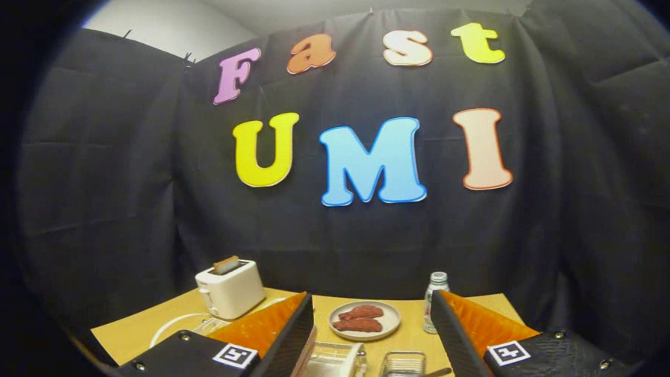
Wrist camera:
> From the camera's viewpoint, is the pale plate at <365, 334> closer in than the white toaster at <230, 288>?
yes
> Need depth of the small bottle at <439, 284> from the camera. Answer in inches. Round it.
Around 17 inches.
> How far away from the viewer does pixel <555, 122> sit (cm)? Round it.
52 centimetres, roughly.
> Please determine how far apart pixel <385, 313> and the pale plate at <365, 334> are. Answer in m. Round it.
Straight line: 0.12 metres.
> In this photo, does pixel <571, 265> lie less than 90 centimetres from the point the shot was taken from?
yes
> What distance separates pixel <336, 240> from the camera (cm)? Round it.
That's 79 centimetres.
